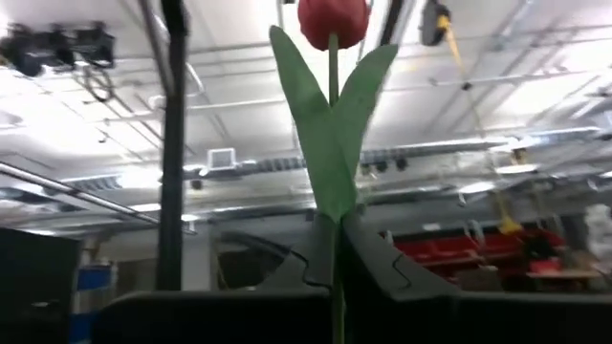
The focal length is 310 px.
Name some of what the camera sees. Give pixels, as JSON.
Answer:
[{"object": "pink-red tulip", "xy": [332, 22]}]

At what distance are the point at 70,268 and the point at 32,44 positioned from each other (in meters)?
1.78

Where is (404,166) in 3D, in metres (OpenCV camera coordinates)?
(1.472, -0.103, 4.720)

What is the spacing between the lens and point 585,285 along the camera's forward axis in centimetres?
297.4

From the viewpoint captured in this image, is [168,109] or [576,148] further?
[576,148]

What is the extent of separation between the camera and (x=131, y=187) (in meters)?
4.27

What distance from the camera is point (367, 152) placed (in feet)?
14.29

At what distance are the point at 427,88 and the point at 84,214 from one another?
500.7 cm

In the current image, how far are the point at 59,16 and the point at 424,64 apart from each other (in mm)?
3105

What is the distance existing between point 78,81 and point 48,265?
1605 millimetres

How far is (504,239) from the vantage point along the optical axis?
13.130ft

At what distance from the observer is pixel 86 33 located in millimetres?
2387

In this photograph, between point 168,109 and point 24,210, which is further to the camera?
point 24,210

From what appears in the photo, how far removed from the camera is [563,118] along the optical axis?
3945 millimetres

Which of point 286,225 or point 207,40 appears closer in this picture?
point 207,40

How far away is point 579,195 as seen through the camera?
14.406 ft

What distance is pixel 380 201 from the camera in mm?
4732

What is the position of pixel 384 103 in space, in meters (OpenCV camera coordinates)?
(0.886, -0.804, 3.544)
